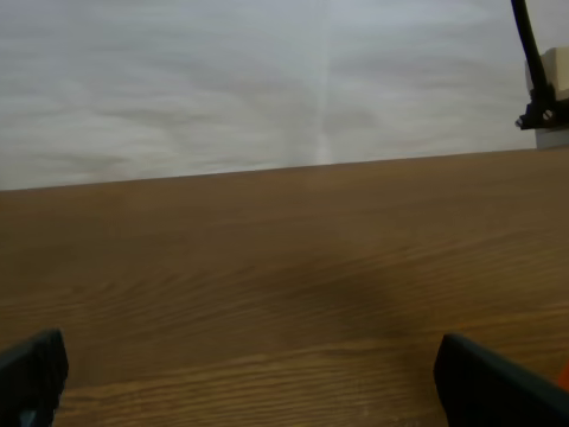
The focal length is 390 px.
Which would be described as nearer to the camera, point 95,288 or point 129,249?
point 95,288

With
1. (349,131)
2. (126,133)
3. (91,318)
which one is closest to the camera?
(91,318)

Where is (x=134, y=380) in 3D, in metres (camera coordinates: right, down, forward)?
(-0.116, 0.129, 0.286)

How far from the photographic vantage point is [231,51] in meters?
0.56

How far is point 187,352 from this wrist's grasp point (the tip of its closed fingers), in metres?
0.24

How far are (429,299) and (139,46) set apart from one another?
0.49 meters

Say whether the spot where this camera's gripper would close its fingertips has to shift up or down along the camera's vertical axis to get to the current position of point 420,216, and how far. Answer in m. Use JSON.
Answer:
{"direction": "up", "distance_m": 0.032}

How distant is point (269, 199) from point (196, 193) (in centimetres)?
11.2

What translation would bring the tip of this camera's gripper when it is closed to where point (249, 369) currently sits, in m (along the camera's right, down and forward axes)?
(-0.019, 0.088, 0.208)

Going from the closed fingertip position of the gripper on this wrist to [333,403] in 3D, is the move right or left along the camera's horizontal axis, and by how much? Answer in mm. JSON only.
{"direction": "right", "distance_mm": 45}

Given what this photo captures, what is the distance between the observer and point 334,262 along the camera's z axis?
1.435 ft

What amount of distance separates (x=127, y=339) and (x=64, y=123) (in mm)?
377

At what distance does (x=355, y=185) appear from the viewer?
0.62 meters

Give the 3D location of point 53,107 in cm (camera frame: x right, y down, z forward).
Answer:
(-33.3, -15.4, 52.3)

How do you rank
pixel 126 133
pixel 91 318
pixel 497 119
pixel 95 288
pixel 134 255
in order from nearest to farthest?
1. pixel 91 318
2. pixel 95 288
3. pixel 134 255
4. pixel 126 133
5. pixel 497 119

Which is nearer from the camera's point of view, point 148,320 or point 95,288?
point 148,320

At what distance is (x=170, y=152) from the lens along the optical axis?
60.8 cm

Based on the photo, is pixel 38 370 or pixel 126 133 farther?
pixel 126 133

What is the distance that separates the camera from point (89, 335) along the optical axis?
322 mm

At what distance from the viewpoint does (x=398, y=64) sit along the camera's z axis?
643mm

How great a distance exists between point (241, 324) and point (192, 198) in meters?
0.27

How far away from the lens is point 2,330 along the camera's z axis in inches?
12.57

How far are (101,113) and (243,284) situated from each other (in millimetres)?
354

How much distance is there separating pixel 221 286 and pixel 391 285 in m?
0.18

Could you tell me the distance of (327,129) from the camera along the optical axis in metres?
0.67

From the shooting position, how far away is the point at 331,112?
0.65 m

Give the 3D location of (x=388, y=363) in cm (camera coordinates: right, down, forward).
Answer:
(8.3, 12.1, 31.8)
